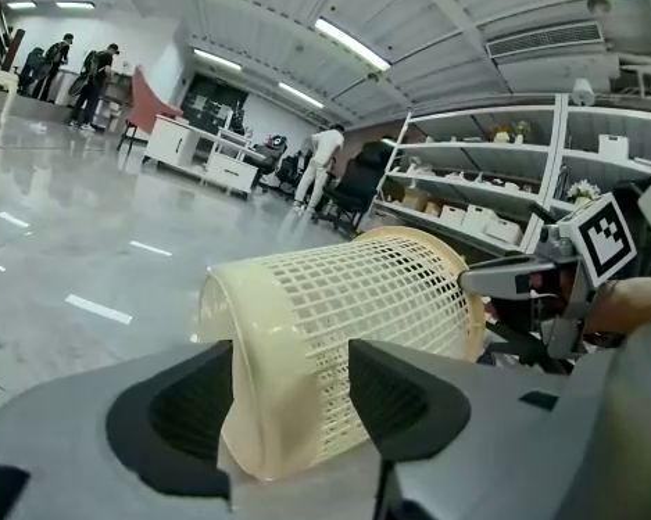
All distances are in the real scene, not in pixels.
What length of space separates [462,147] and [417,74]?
2043 mm

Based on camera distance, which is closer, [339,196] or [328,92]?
[339,196]

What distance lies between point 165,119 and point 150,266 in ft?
5.535

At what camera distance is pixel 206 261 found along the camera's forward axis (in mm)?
485

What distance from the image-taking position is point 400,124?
3757 mm

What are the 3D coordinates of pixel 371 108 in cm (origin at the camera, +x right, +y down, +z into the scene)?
(124.1, -368.5, 443.7)

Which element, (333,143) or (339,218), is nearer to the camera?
(339,218)

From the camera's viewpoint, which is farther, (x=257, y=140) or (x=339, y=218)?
(x=257, y=140)

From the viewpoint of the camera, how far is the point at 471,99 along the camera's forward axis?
2.347 meters

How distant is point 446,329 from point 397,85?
4.632m

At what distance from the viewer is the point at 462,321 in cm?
22.7

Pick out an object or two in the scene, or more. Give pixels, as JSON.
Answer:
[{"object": "wastebasket", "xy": [307, 344]}]

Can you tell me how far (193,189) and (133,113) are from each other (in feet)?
4.345

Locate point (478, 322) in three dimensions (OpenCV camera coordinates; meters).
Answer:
(0.191, 0.080, 0.237)

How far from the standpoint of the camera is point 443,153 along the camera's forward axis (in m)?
2.224

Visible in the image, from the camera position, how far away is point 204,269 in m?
0.447

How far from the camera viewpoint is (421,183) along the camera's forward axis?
243.6 centimetres

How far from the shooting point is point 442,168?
2.692 metres
